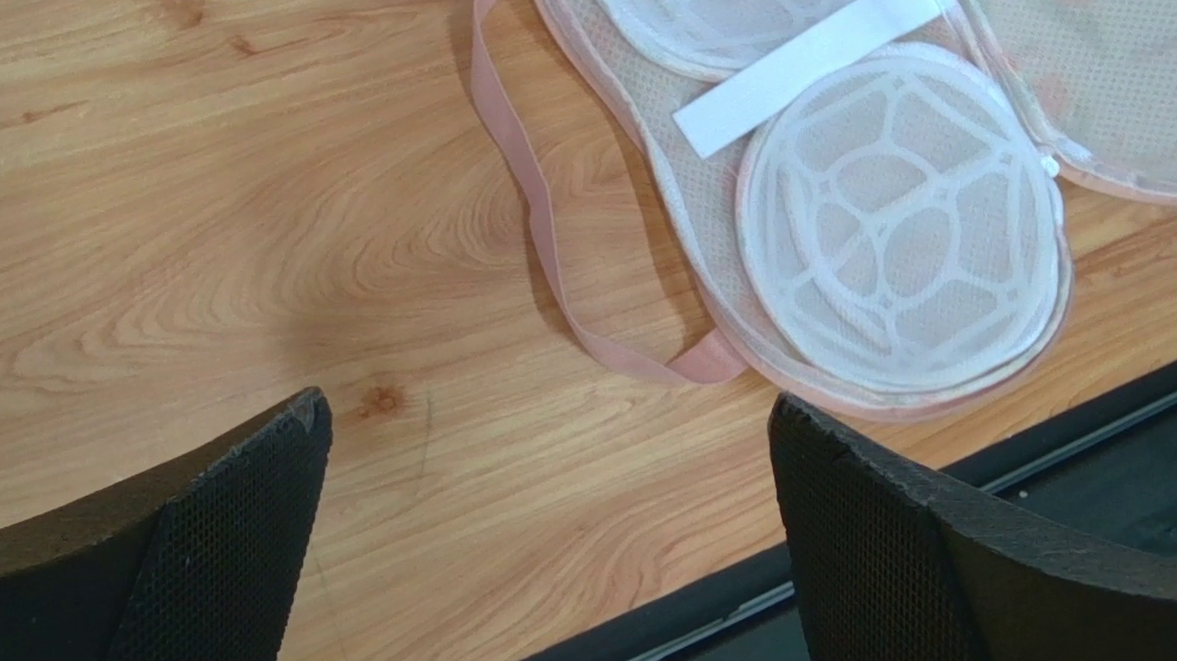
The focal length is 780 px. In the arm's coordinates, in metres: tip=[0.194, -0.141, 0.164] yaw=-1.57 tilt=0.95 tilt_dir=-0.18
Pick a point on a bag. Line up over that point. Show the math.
Bag: pixel (873, 44)
Spot straight below the gripper: (453, 378)
Gap right in the image ≈ 0.174 m
Gap up in the image ≈ 0.142 m
Image right, in the arm's axes = (cos(yaw), sin(yaw)) = (cos(-1.57), sin(-1.57)) = (0.001, -1.000)
Image up, in the arm's axes = (-sin(yaw), cos(yaw)) = (1.000, 0.001)
Move = gap right × image right + gap up × image up = 0.174 × (0.001, -1.000) + 0.142 × (1.000, 0.001) = (0.142, -0.174) m
Target = tip + move = (0.194, -0.141) + (0.142, -0.174) = (0.336, -0.315) m
Length of the move = √(0.142² + (-0.174)²) = 0.225 m
Already lined up (within 0.02 m)? 0.225 ≥ 0.02, so no
